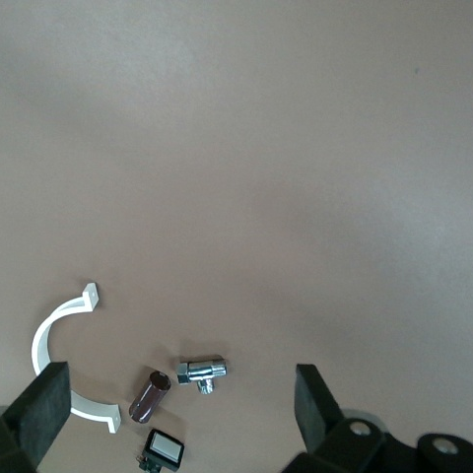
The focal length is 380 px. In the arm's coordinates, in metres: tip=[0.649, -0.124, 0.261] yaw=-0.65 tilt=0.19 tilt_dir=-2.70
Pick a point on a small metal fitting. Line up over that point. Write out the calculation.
Small metal fitting: at (201, 371)
Going straight down, the gripper lands at: (217, 235)
Gap right in the picture ~ -0.020 m
Gap up in the picture ~ -0.165 m
Picture right, in the arm's axes = (cos(yaw), sin(yaw)) = (cos(-0.65), sin(-0.65)) = (0.796, -0.605)
Picture up, in the arm's axes = (-sin(yaw), cos(yaw)) = (0.605, 0.796)
Move = gap right * picture right + gap up * picture up = -0.020 * (0.796, -0.605) + (-0.165) * (0.605, 0.796) = (-0.116, -0.119) m
Target = tip + move = (0.649, -0.124) + (-0.116, -0.119) = (0.533, -0.243) m
Distance to move = sqrt((-0.116)**2 + (-0.119)**2) = 0.166 m
Already lined up (within 0.02 m)? 0.166 >= 0.02, so no
